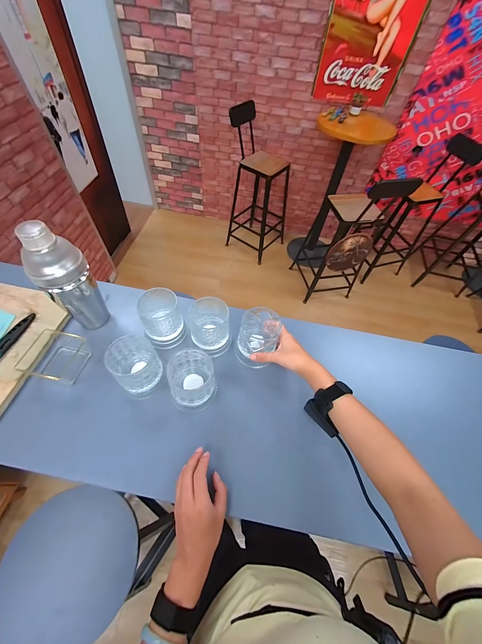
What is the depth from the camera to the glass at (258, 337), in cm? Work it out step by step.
Opposite edges: (267, 308), (250, 368)
Physical size across the view ~ 12.6 cm
Apparent size = sqrt((267 - 250)**2 + (368 - 308)**2) = 62 px
Focal length ~ 250 px
Depth = focal length * physical size / apparent size = 250 * 12.6 / 62 = 50.8 cm
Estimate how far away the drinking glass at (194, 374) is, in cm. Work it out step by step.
Opposite edges: (191, 348), (191, 408)
Physical size across the view ~ 11.0 cm
Apparent size = 408 - 348 = 60 px
Depth = focal length * physical size / apparent size = 250 * 11.0 / 60 = 45.8 cm
